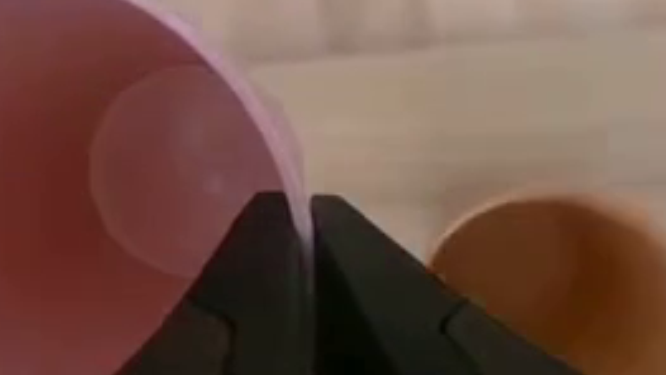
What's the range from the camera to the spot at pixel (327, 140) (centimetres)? 36.8 centimeters
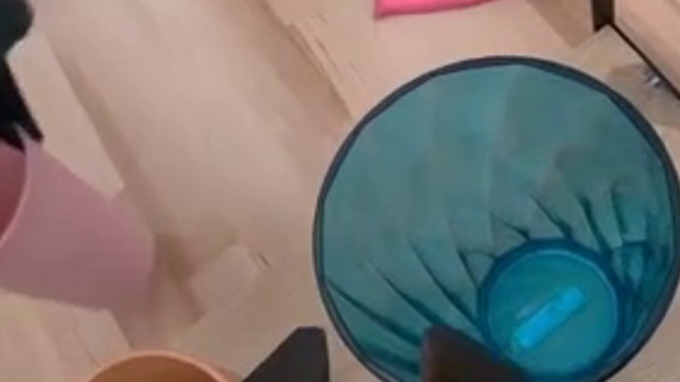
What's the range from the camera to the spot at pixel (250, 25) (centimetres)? 49.3 centimeters
